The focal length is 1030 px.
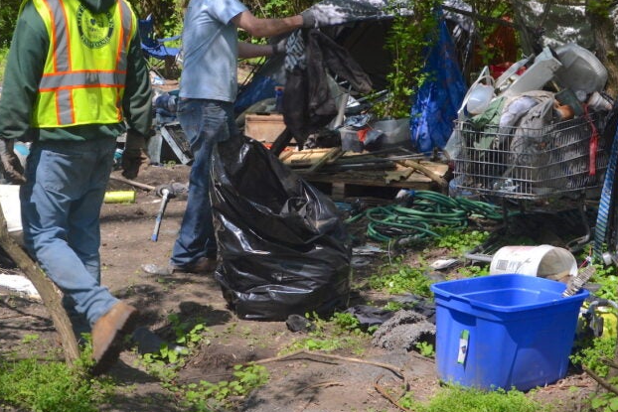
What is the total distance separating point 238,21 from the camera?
252 inches

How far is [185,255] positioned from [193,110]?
1001mm

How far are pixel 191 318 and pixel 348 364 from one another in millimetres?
1270

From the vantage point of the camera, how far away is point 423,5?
31.2 feet

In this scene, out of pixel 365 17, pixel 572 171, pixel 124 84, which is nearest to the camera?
pixel 124 84

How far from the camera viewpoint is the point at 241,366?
17.8 ft

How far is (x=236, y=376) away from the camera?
533cm

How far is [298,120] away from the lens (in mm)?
7745

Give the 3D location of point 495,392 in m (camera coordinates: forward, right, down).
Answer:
(4.70, 0.83, 0.83)

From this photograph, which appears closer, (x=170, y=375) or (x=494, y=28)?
(x=170, y=375)

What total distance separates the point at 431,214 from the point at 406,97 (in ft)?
7.66

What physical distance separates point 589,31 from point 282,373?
6.14 m

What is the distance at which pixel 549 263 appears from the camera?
597cm

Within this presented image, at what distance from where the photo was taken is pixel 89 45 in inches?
190

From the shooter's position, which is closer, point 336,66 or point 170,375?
point 170,375

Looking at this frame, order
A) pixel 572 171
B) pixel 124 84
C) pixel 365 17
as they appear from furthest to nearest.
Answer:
pixel 365 17
pixel 572 171
pixel 124 84

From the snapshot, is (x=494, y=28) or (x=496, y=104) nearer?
(x=496, y=104)

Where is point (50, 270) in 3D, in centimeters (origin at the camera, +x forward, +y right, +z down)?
(480, -122, 31)

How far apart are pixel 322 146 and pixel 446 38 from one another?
5.38 feet

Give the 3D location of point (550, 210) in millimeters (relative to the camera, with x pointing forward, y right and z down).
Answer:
(7387, 1701, 32)

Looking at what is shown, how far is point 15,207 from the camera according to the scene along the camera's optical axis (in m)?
6.92

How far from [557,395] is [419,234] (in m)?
3.04

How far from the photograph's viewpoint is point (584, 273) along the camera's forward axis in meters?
5.93
